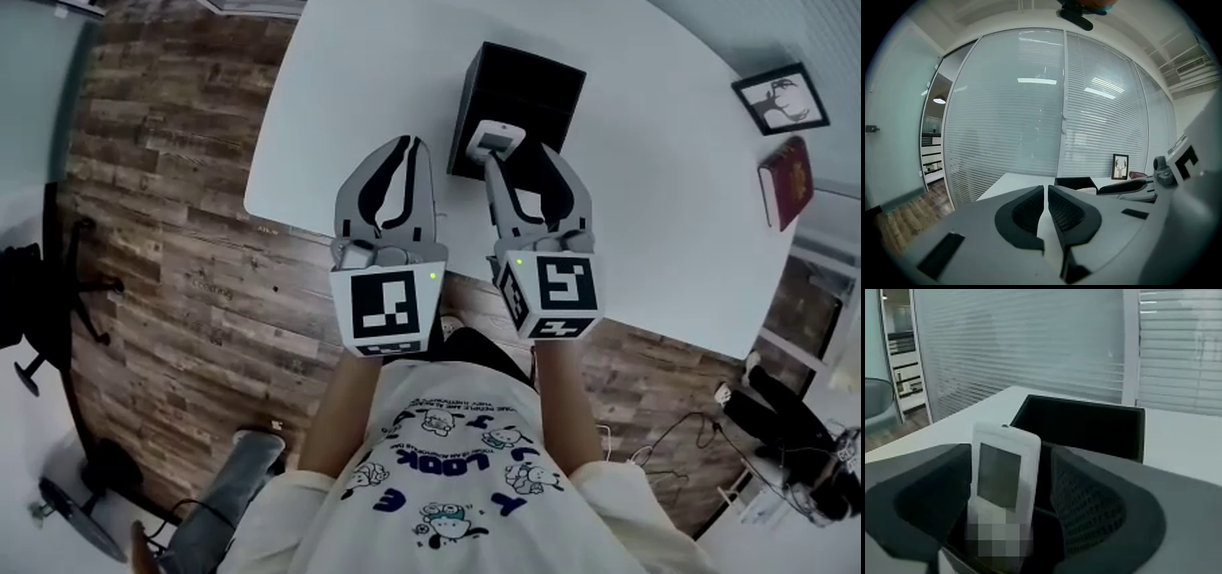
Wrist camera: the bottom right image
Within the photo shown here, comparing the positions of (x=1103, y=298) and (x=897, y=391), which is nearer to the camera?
(x=1103, y=298)

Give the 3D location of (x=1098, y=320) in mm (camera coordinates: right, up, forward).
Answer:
(146, 260, 409)

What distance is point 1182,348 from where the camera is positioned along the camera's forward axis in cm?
36.5

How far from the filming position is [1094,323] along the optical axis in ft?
1.374

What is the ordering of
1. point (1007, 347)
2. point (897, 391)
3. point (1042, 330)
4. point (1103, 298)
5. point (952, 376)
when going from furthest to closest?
point (897, 391) > point (952, 376) > point (1007, 347) > point (1042, 330) > point (1103, 298)

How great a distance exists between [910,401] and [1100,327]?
2168mm

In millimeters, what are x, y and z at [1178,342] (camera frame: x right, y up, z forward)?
(311, 168, 361)

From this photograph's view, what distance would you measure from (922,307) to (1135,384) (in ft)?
3.405

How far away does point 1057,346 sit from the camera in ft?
1.625

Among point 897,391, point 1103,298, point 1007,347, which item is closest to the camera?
point 1103,298

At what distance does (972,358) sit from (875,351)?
143.1cm

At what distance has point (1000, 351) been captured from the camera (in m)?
0.601

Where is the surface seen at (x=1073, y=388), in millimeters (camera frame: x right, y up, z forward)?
(87, 119, 547)

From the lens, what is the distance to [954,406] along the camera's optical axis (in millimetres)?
935

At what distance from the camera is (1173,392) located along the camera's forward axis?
0.427m

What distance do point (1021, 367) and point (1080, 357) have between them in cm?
20.6

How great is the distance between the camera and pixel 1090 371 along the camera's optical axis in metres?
0.494

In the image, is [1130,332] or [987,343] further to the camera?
[987,343]

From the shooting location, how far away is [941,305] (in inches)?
25.00

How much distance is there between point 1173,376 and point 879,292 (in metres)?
2.162

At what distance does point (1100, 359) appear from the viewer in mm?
465

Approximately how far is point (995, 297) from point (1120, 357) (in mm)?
438

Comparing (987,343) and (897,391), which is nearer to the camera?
(987,343)
